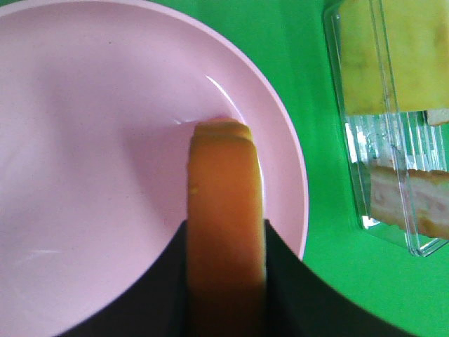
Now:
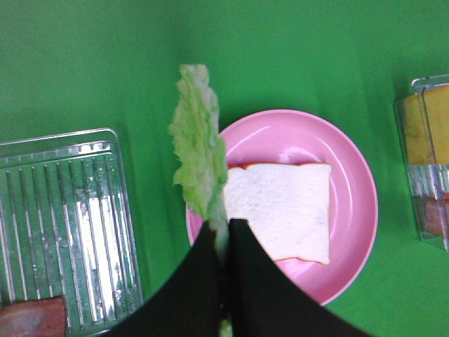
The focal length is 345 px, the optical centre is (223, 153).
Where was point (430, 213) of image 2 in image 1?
[380, 191]
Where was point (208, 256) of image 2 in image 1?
on the gripper
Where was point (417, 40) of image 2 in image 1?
out of view
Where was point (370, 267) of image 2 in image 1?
hidden
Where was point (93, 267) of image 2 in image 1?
out of view
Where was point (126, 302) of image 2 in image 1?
out of view
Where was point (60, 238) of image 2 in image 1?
out of view
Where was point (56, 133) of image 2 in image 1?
out of view
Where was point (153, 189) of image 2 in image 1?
out of view
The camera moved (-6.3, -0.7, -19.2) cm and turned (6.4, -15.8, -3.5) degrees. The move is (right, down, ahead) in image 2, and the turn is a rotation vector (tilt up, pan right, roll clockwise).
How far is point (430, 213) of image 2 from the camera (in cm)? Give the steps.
Same point in image 1: (380, 191)
Lens distortion: small
Without the rotation = (380, 191) rotated by (-6.4, 15.8, 3.5) degrees = (516, 257)
Disparity in x = 516 - 430 = 86 px
Pixels from centre = 516 - 223 = 293 px
Depth = (focal length * move right - pixels from centre * move ahead) / disparity = (345 * (-6.3) - 293 * (-19.2)) / 86 = (-2173.5 - (-5625.6)) / 86 = 3452.1 / 86 = 40.1 cm
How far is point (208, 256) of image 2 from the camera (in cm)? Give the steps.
Same point in image 1: it moves with the camera, so can't triangulate
Estimated depth ~ 9.1 cm
